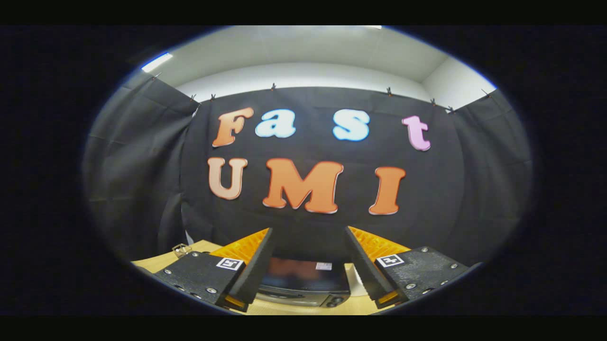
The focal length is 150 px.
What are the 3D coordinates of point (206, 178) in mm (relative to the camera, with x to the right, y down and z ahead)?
(-443, 110, 834)

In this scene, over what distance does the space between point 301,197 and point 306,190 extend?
0.041m

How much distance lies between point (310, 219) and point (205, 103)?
1.115m

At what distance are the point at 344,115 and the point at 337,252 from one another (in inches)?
26.36

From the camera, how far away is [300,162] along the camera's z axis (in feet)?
2.125

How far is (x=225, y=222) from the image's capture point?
73.1 cm

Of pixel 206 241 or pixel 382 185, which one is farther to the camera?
pixel 206 241

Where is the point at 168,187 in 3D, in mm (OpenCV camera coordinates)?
(-788, 196, 783)

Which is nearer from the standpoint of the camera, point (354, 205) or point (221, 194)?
point (354, 205)

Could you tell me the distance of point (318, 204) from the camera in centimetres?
58.8

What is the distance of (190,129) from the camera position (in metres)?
0.948

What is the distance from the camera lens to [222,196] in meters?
0.766

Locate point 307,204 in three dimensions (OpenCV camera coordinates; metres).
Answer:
(0.140, 0.191, 0.607)

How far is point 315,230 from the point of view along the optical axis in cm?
57.0

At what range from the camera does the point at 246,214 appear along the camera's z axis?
697mm

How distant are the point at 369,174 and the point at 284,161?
1.355 feet

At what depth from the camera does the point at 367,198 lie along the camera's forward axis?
0.504 meters

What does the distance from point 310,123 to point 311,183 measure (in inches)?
11.15

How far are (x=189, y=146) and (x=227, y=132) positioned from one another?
1.217 ft

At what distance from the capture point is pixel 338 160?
1.903ft
